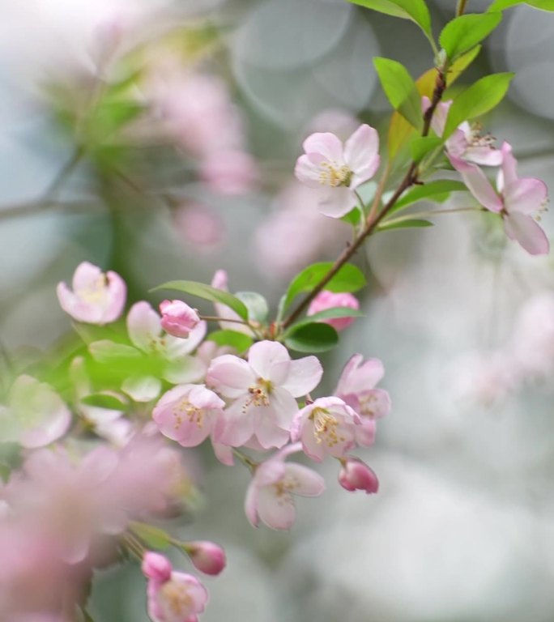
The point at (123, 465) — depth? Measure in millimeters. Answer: Looks like 403 mm.
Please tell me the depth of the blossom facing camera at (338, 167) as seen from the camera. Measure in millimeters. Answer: Approximately 432 mm.
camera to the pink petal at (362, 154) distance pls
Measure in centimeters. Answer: 43.1 cm or so.
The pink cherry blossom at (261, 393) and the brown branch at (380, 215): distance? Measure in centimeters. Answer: They're about 7.6 cm apart.
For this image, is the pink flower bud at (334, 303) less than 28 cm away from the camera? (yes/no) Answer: No
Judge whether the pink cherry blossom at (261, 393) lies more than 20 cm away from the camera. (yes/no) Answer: Yes
